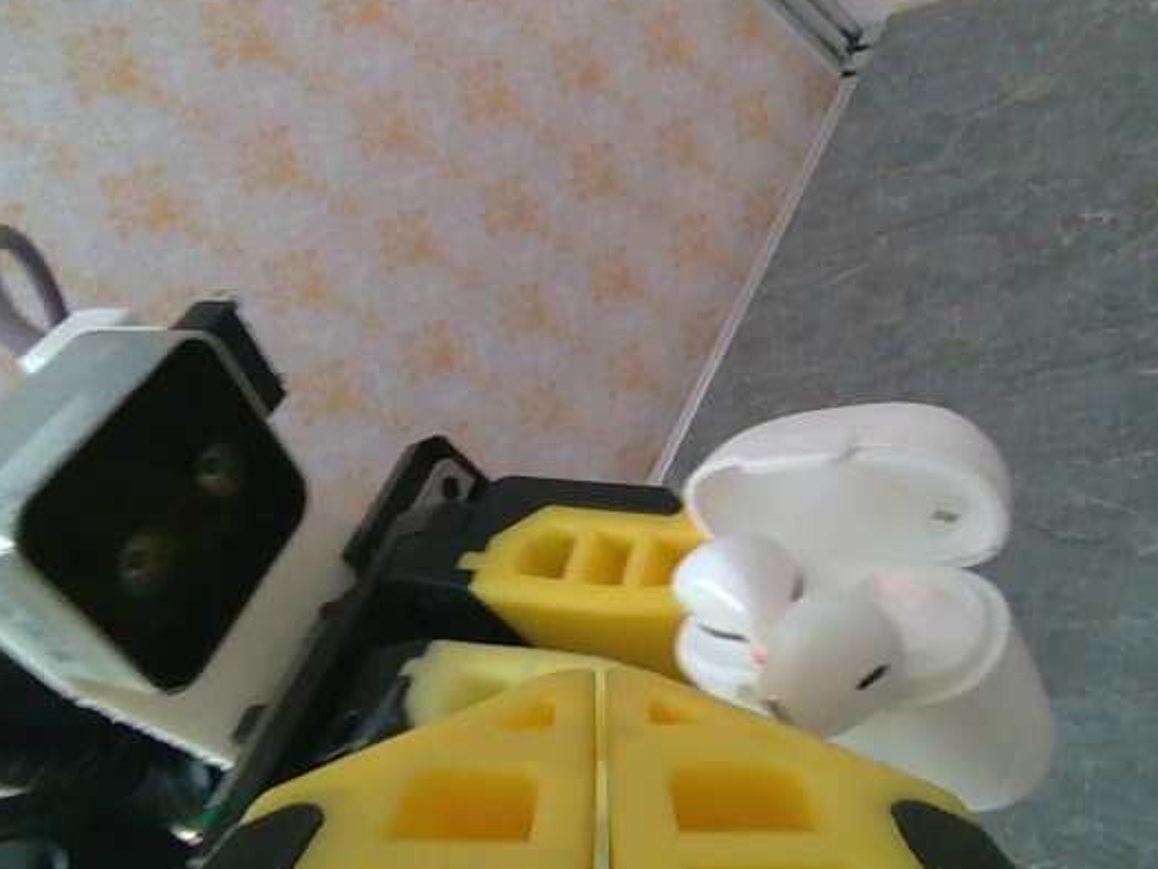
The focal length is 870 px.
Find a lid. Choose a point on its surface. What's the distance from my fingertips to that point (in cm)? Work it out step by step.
Where the fingertips would meet: pixel (603, 707), depth ≈ 9.3 cm
Lid: pixel (896, 484), depth ≈ 10.5 cm
Forward = object depth - fingertip depth = 10.5 - 9.3 = 1.2 cm
Right of the fingertips ≈ 3.6 cm
Down from the fingertips ≈ -2.3 cm
Distance = √(forward² + right² + down²) = √(1.2² + 3.6² + (-2.3)²) = 4.4 cm
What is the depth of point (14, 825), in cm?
16.4
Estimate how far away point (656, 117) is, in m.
0.812
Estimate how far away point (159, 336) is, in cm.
12.7
